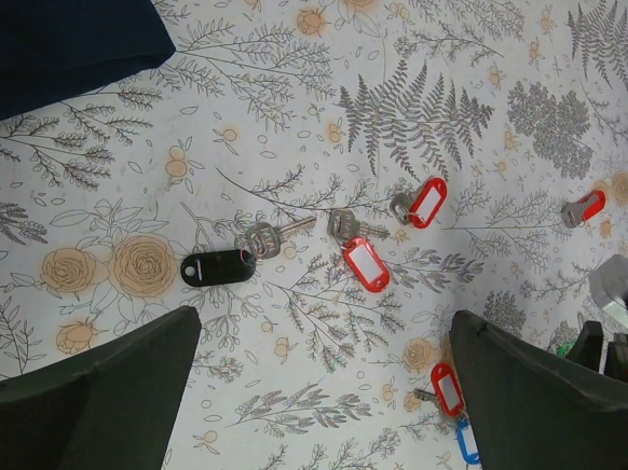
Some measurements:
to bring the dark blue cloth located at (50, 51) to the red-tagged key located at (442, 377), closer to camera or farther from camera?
Farther

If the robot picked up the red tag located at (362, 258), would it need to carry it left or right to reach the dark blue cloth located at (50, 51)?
Left

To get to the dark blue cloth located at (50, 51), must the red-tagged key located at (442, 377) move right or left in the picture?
Left

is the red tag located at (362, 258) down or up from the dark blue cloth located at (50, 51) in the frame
Down

